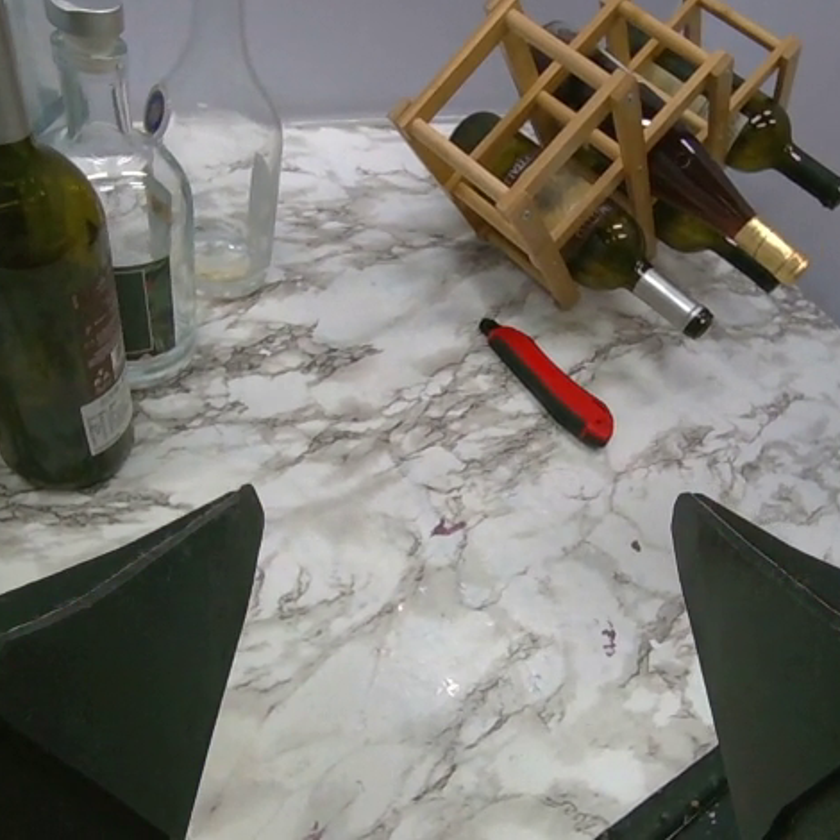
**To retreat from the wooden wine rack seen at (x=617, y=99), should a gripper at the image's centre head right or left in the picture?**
Left

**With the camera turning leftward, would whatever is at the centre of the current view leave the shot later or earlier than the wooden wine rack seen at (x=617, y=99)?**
Later

